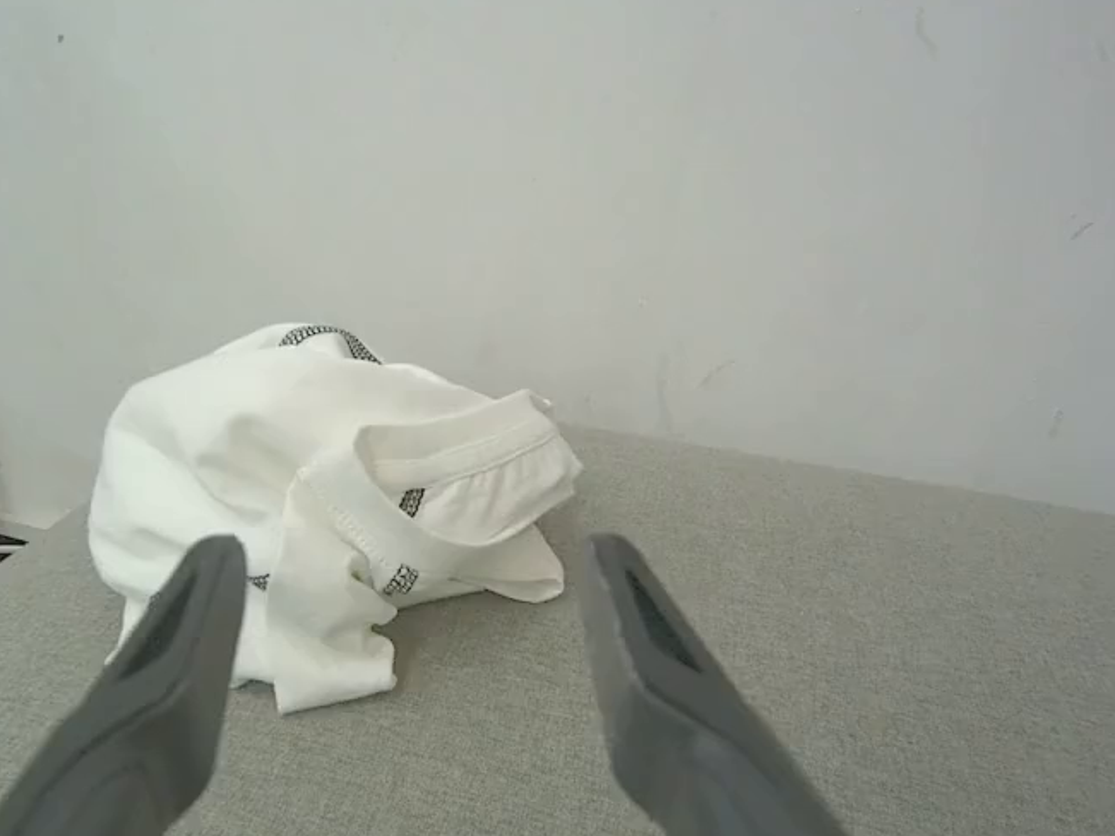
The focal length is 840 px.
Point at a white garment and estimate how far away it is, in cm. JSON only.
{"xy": [382, 478], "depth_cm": 29.0}
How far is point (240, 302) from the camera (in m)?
0.765
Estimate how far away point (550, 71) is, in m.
0.585
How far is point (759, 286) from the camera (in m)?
0.604
